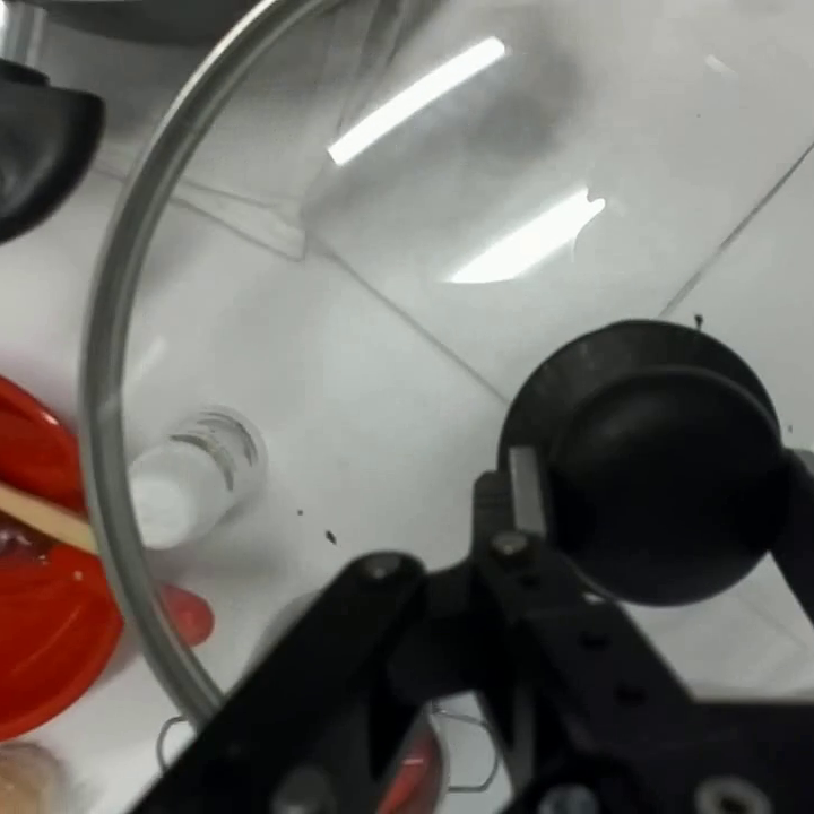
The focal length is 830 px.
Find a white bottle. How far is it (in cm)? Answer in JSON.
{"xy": [188, 475], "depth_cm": 28.4}
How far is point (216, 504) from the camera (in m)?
0.30
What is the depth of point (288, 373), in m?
0.35
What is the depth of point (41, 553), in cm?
36.1
